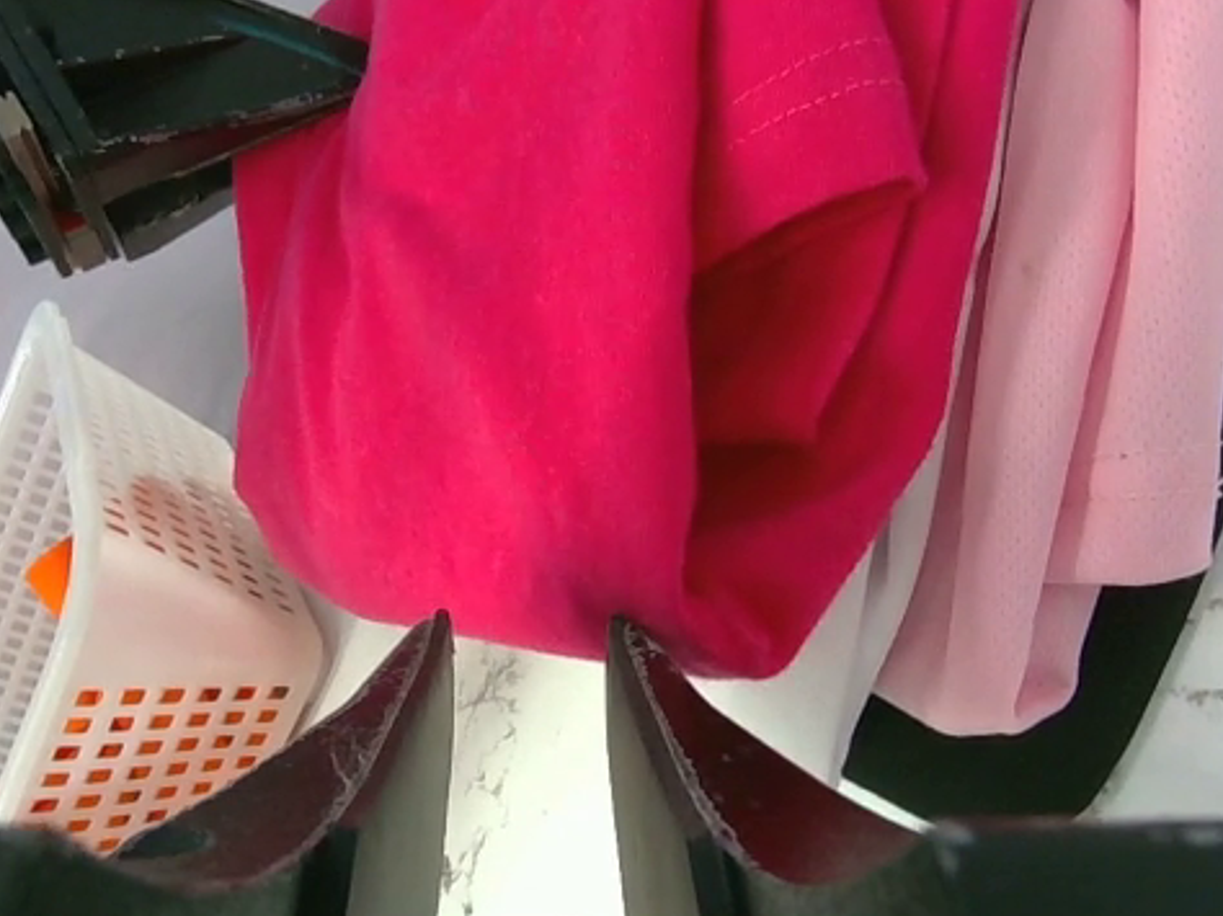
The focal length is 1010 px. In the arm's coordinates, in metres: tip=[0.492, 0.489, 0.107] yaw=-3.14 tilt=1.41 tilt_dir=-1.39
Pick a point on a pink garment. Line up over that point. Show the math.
Pink garment: at (1077, 486)
Where the gripper would land: (739, 701)
Gap right in the image ~ 0.061 m
Gap up in the image ~ 0.022 m
Image right, in the arm's axes = (cos(yaw), sin(yaw)) = (cos(-3.14), sin(-3.14)) = (-1.000, -0.002)
Image up, in the arm's axes = (-sin(yaw), cos(yaw)) = (0.002, -1.000)
Move = gap right * image right + gap up * image up = 0.061 * (-1.000, -0.002) + 0.022 * (0.002, -1.000) = (-0.061, -0.022) m
Target = tip + move = (0.492, 0.489) + (-0.061, -0.022) = (0.431, 0.467) m
Distance to move = sqrt((-0.061)**2 + (-0.022)**2) = 0.065 m
Already lined up (within 0.02 m)? 0.065 >= 0.02, so no
